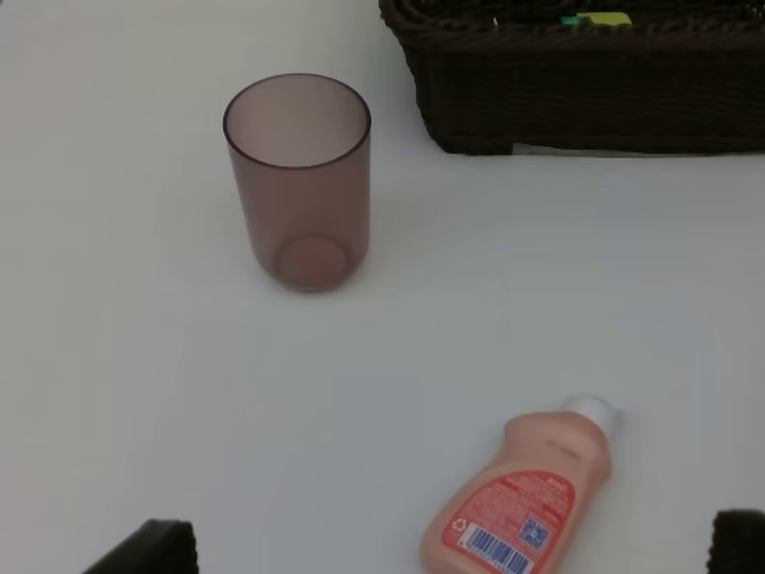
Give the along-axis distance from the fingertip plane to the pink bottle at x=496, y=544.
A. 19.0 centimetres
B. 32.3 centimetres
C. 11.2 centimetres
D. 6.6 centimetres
A
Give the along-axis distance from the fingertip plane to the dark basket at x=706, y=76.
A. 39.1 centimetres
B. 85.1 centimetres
A
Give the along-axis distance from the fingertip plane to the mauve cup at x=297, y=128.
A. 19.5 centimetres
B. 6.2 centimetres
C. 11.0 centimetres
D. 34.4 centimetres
D
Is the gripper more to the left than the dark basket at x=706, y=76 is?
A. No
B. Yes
B
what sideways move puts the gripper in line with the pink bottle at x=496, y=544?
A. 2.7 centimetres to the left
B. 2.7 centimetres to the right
B
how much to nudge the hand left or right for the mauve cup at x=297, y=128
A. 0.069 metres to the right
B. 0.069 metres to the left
B
